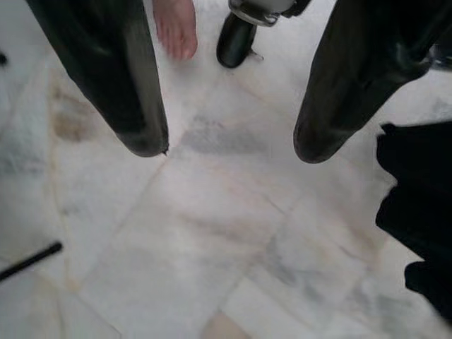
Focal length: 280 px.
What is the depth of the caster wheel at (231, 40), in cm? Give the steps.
True size ≈ 7.0 cm
Opposite edges: (219, 37), (251, 47)
Size in the image = √((251 - 219)² + (47 - 37)²) = 34 px
Depth = focal length × true size / size in the image = 280 × 7.0 / 34 = 57.6 cm
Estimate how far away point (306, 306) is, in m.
0.700
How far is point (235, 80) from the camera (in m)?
0.623
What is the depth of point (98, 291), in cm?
67.9
